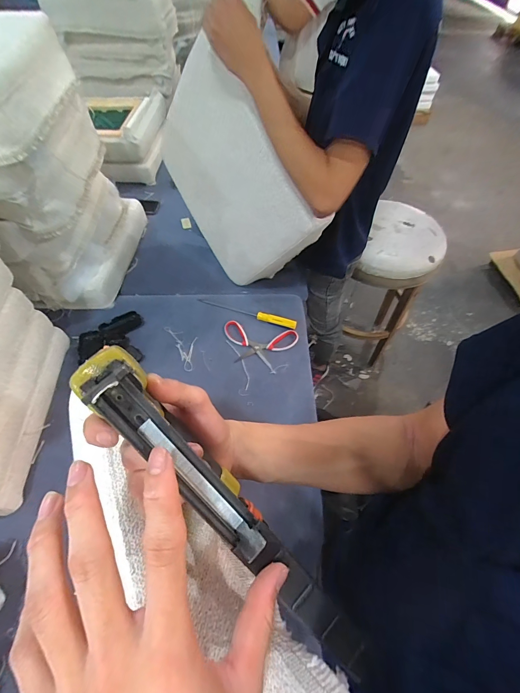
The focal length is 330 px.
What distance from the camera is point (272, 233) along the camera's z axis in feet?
2.456

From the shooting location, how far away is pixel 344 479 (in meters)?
0.374

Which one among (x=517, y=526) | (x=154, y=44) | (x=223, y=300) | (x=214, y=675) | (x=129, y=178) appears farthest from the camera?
(x=154, y=44)

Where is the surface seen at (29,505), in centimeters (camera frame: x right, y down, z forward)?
(-48.1, 33.1, 68.3)

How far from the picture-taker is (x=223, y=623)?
243mm

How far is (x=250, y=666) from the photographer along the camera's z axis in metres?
0.177

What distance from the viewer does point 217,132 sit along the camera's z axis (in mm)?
717

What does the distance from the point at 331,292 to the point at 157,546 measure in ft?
3.136

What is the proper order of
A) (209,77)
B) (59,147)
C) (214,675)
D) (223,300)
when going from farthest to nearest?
(223,300)
(59,147)
(209,77)
(214,675)

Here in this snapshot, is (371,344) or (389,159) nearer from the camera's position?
(389,159)

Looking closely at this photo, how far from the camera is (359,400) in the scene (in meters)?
1.659

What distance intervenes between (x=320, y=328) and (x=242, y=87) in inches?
33.57

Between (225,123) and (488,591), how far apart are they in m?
0.821

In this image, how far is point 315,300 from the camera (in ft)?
3.612

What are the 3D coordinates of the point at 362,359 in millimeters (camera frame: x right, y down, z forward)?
(553, 73, 1772)

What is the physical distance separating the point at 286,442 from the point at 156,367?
594mm

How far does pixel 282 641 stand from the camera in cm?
25.1

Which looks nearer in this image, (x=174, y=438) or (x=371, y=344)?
(x=174, y=438)

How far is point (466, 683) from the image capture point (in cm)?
19.7

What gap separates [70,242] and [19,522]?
2.189 ft

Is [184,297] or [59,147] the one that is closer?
[59,147]

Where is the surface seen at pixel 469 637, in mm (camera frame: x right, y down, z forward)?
(128, 177, 199)

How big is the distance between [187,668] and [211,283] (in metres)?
0.964
